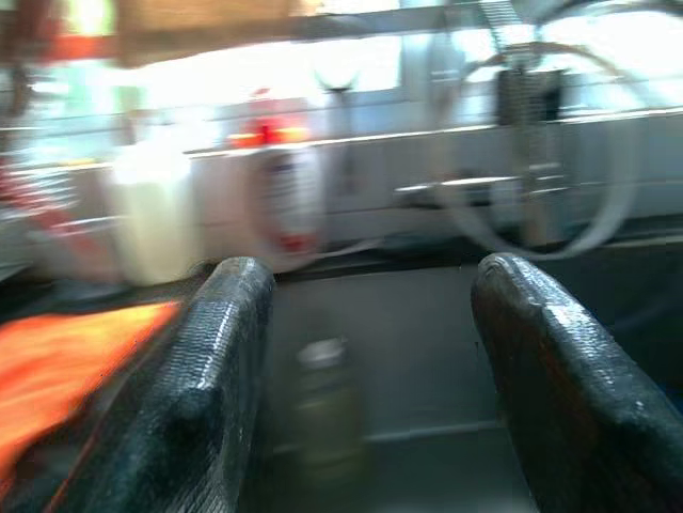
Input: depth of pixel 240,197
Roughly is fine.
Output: Approximately 44cm.
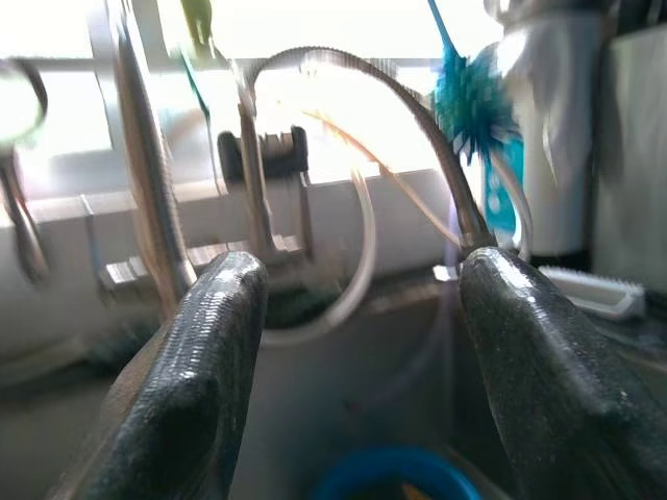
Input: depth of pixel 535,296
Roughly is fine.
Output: Approximately 7cm.
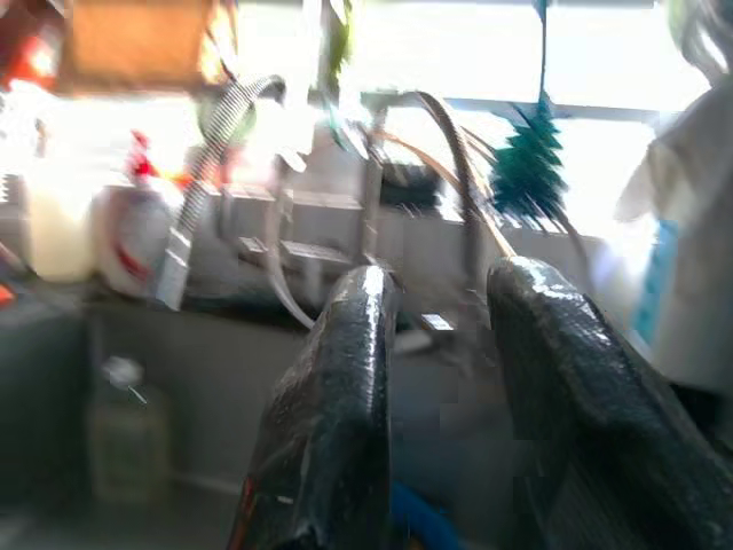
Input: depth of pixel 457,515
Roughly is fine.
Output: Approximately 47cm.
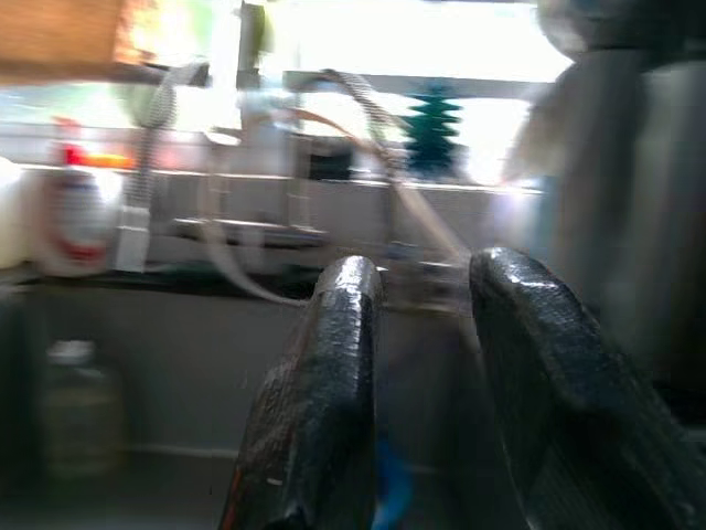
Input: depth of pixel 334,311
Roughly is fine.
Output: Approximately 7cm.
